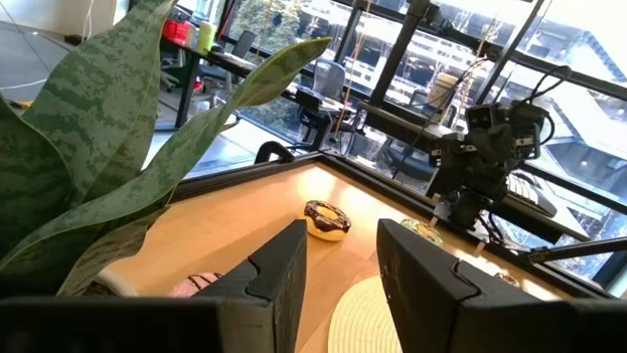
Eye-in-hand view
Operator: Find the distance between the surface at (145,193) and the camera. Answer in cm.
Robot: Somewhere near 10.3 centimetres.
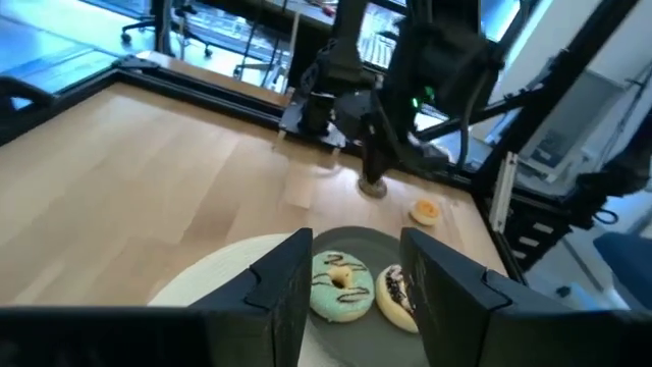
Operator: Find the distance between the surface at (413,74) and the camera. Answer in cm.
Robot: Somewhere near 36.4 centimetres.
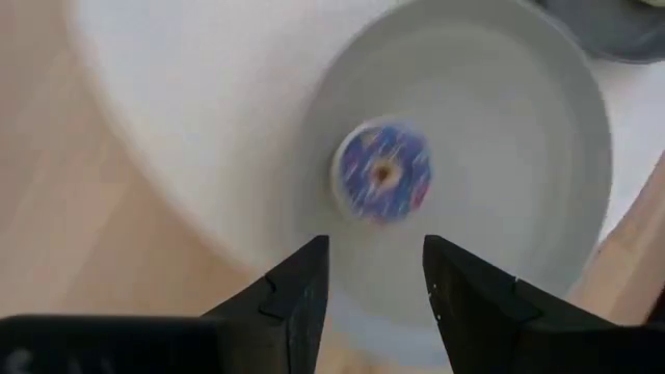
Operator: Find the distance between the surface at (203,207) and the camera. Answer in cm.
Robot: Somewhere near 15.3 centimetres.
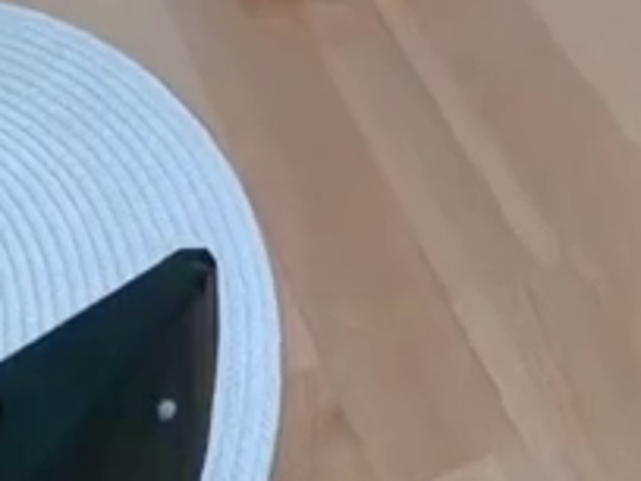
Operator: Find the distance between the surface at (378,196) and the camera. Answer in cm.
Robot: Somewhere near 37.1 centimetres.
